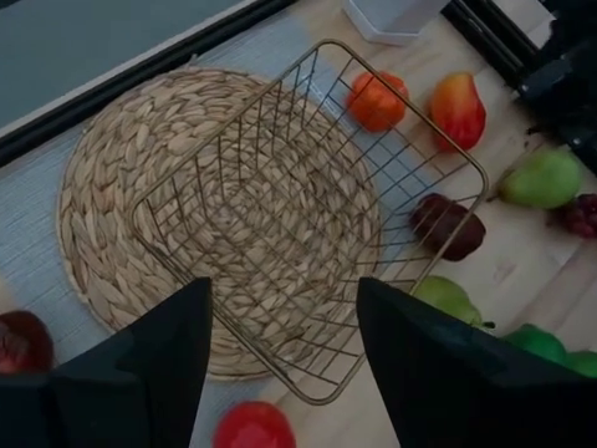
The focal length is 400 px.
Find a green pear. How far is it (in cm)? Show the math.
Location: (541, 186)
Opposite edges: (539, 149), (539, 208)
Size in pixels = 208 − 149 = 59 px
Actual size ≈ 7.8 cm
Distance = focal length × actual size ÷ size in pixels = 400 × 7.8 ÷ 59 = 52.9 cm
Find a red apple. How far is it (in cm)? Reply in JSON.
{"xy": [3, 344], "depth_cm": 33.0}
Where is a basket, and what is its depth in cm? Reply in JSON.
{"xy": [273, 215], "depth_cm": 47.1}
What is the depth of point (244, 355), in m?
0.425
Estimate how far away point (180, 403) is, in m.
0.077
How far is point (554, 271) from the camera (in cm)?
54.9
